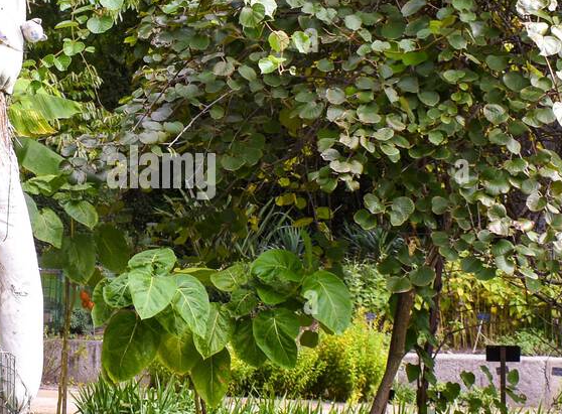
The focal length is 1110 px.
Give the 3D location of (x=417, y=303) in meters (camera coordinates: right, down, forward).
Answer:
(0.51, 0.36, 4.24)

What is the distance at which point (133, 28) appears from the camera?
13.9ft

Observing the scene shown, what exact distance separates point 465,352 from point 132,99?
5718mm

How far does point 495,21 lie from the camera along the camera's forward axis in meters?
3.46

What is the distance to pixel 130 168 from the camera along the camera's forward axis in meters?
3.73

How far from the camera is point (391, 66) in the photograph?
3.42 m

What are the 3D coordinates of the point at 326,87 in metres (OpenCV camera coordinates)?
(0.14, -0.38, 3.52)

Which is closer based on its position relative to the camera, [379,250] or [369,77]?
[369,77]

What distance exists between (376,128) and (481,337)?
6.05 metres

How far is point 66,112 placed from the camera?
14.2 ft

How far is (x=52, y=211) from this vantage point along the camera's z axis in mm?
4227

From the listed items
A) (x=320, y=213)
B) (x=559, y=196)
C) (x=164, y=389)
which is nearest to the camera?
(x=559, y=196)

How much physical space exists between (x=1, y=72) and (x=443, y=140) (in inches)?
51.8

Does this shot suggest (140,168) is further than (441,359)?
No

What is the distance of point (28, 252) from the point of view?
330cm

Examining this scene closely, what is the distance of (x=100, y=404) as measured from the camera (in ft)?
18.9

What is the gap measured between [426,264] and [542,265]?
37cm

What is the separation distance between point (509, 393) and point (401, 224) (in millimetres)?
2051

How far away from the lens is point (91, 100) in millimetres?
8920

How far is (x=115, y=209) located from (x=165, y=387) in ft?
7.38

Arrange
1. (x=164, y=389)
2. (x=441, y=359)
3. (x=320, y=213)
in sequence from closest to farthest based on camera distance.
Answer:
(x=320, y=213)
(x=164, y=389)
(x=441, y=359)

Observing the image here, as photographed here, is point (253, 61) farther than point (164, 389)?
No

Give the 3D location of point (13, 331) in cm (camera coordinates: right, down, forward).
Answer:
(-79, 37, 323)
